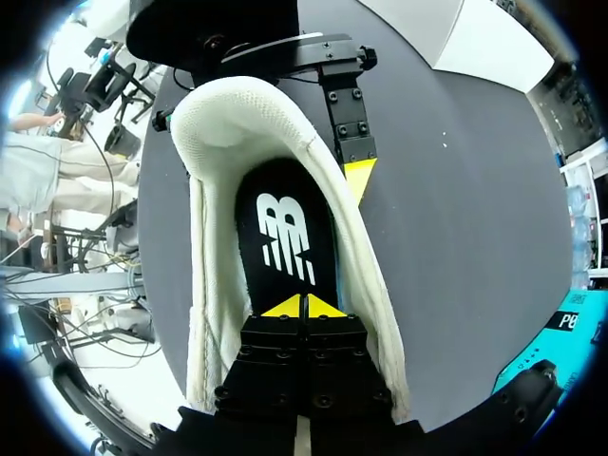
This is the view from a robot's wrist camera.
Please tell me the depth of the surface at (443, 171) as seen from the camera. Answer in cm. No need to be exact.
15 cm

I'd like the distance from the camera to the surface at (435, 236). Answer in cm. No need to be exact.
14 cm

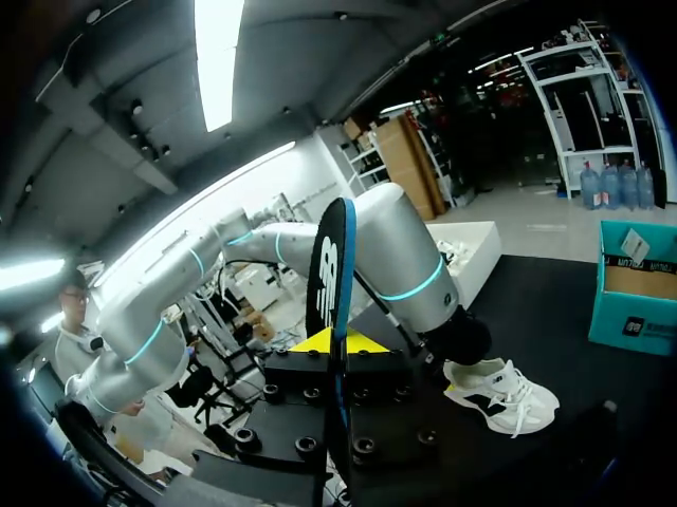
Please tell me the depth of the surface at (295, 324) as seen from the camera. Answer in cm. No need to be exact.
278 cm

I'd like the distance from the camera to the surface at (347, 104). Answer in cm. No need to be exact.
417 cm

